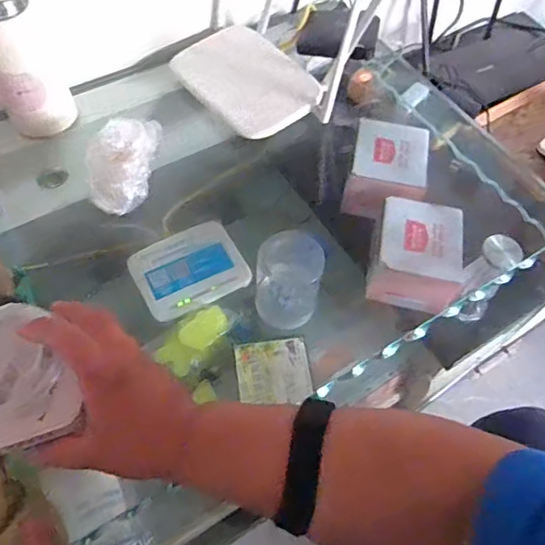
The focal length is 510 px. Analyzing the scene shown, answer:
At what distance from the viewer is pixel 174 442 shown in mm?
362

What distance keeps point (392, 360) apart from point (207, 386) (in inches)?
10.72

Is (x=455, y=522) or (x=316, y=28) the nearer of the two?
(x=455, y=522)

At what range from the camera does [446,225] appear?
66.7 centimetres

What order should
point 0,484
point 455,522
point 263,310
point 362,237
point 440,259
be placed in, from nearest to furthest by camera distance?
point 455,522
point 0,484
point 440,259
point 263,310
point 362,237

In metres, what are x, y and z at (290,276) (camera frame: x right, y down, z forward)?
(0.025, 0.006, 0.706)

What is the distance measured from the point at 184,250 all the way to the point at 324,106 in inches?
10.89

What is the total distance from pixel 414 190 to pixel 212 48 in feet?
1.132

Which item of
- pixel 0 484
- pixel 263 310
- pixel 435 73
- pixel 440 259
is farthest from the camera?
pixel 435 73

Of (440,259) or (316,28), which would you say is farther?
(316,28)

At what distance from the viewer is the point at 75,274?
35.43 inches

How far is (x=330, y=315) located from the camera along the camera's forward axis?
0.753 m

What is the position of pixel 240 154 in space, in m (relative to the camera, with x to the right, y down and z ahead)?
(-0.051, -0.187, 0.809)

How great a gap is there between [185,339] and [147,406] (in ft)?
1.006

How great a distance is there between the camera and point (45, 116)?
2.052 feet

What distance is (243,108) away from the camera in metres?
0.670

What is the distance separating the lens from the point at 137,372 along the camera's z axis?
1.196 feet

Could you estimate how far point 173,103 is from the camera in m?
0.688

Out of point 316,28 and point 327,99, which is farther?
point 316,28

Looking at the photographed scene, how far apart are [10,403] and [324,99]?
0.507 metres

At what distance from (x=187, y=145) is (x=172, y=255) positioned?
0.158 meters

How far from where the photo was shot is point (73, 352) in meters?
0.355

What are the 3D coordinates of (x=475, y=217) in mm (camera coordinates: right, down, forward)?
(330, -90, 832)
